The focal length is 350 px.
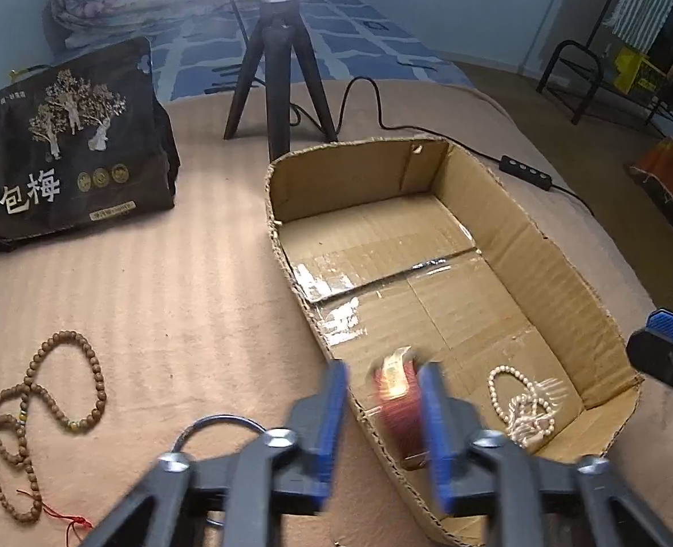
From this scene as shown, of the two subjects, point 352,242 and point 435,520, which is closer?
point 435,520

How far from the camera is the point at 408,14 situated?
132.7 cm

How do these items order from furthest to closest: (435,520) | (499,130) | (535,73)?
(535,73) → (499,130) → (435,520)

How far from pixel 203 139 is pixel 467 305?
321mm

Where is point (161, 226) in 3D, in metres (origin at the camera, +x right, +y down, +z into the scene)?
(-0.152, -0.041, 0.277)

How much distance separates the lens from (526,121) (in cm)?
126.1

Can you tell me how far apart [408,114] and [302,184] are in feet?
0.819

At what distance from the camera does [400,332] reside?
234mm

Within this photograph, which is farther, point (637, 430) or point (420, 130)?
point (420, 130)

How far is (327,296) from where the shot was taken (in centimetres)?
24.2

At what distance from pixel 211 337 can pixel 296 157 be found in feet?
0.452

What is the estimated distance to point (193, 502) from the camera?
0.209 ft

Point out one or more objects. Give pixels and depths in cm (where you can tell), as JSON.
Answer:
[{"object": "pearl necklace", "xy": [523, 408]}, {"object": "dark bangle", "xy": [210, 428]}, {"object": "ring-light tripod", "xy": [278, 65]}, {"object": "black printed bag", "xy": [61, 174]}, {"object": "red-strap watch", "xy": [401, 408]}, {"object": "open cardboard box", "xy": [546, 271], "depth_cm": 22.9}]

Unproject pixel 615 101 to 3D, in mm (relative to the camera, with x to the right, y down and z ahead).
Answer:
(1957, -1293, 1714)

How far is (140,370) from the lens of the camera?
8.03 inches

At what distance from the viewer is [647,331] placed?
0.101m

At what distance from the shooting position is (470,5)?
130.2cm

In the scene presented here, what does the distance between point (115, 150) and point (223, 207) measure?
0.112 m
